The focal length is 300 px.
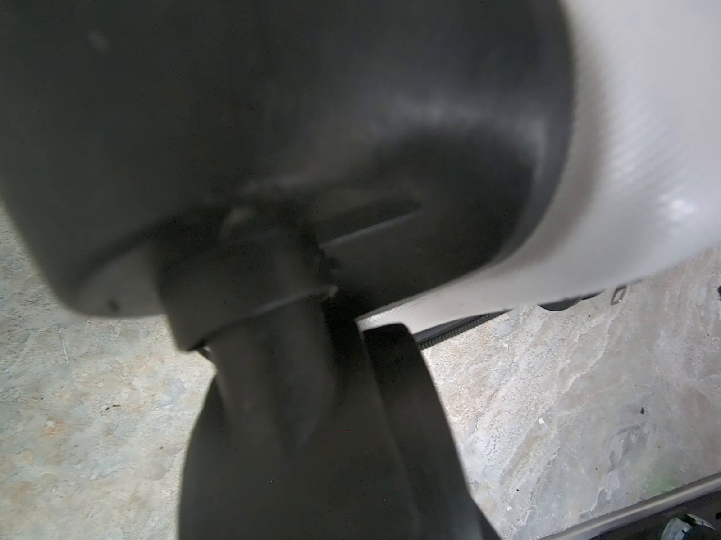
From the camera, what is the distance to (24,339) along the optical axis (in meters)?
0.204

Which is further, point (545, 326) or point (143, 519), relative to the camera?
point (545, 326)

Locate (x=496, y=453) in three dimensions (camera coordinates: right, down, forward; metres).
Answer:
(0.130, 0.165, 0.285)

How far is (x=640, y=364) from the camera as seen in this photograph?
13.35 inches

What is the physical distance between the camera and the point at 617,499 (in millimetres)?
315

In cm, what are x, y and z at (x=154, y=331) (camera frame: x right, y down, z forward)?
(-15.8, 4.4, 22.5)

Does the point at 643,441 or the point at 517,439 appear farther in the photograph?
the point at 643,441

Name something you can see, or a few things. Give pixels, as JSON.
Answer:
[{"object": "wheel", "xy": [306, 444]}]

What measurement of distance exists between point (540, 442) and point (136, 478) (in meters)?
0.356

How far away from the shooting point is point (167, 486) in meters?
0.216

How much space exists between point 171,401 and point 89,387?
0.057 m

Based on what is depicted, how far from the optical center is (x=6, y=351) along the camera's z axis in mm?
200

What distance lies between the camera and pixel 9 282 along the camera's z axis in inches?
8.08

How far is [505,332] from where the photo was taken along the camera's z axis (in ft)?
0.987

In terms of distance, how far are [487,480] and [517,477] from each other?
0.033 m

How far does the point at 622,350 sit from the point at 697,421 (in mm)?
131

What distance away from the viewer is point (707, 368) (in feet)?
1.192

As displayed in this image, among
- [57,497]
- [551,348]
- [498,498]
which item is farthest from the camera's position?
[551,348]
